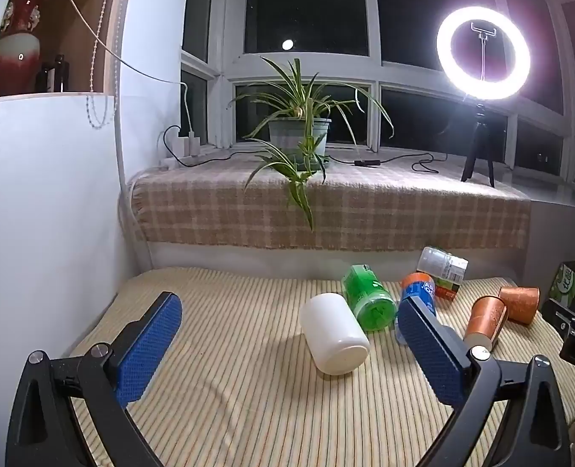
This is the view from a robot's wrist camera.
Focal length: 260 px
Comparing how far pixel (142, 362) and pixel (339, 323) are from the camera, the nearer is pixel (142, 362).
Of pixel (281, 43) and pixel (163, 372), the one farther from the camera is pixel (281, 43).
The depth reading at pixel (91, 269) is 398 mm.
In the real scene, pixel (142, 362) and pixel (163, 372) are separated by 275 mm, point to point.
